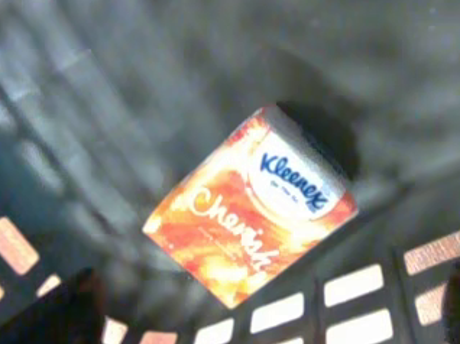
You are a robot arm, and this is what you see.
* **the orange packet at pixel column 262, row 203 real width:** 0.052 m.
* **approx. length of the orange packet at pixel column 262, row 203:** 0.074 m.
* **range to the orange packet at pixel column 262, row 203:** 0.177 m.
